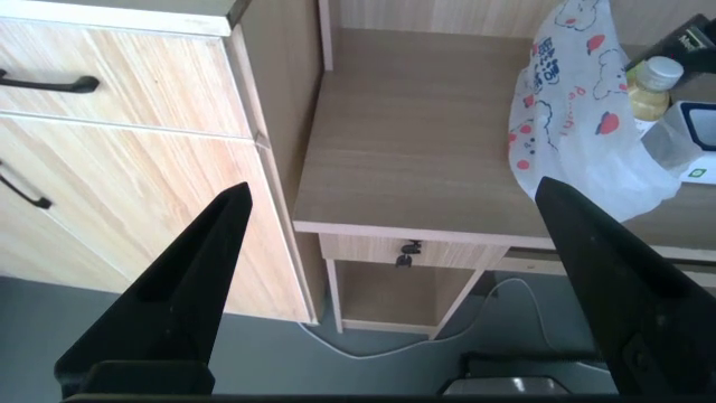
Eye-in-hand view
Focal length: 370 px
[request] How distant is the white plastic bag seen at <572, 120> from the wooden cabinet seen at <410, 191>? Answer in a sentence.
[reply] The distance from the wooden cabinet seen at <410, 191> to the white plastic bag seen at <572, 120> is 9.1 inches.
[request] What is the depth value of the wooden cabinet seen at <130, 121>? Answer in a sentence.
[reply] Along the camera's viewing axis, the wooden cabinet seen at <130, 121> is 17.2 inches out.
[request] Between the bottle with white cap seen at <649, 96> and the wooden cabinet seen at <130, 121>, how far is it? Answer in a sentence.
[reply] From the wooden cabinet seen at <130, 121> to the bottle with white cap seen at <649, 96> it is 24.3 inches.
